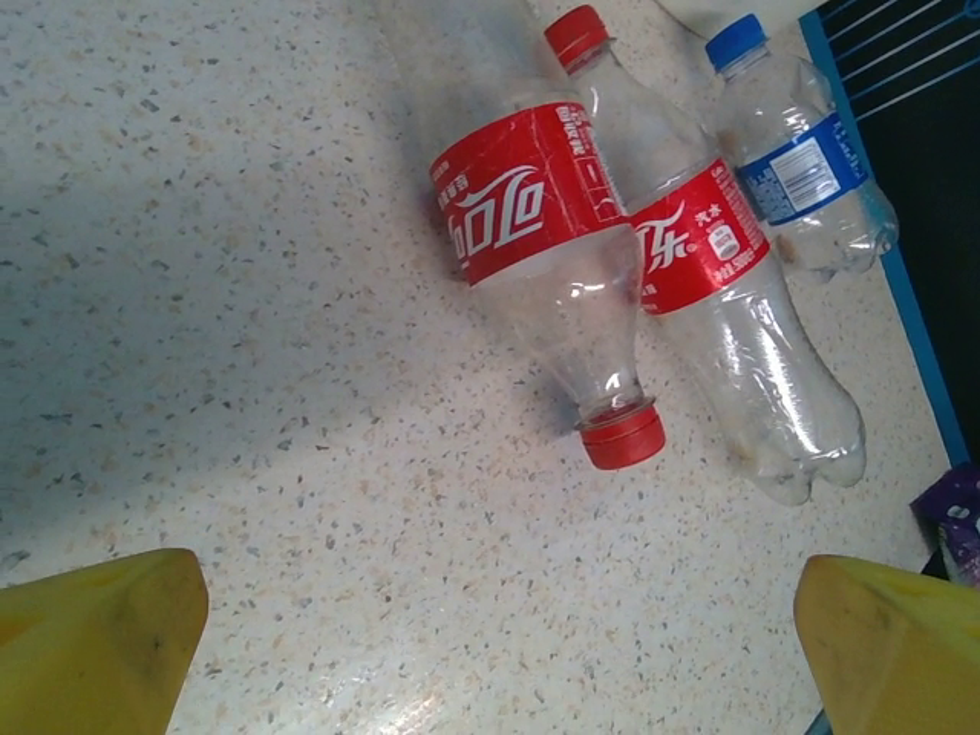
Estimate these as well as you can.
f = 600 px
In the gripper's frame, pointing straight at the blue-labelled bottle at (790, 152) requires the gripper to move up.
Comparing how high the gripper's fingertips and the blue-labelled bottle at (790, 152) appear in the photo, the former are lower.
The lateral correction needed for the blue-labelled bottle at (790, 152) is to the right.
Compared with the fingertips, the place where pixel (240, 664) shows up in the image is lower.
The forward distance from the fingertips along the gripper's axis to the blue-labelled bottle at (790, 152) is 28.1cm.
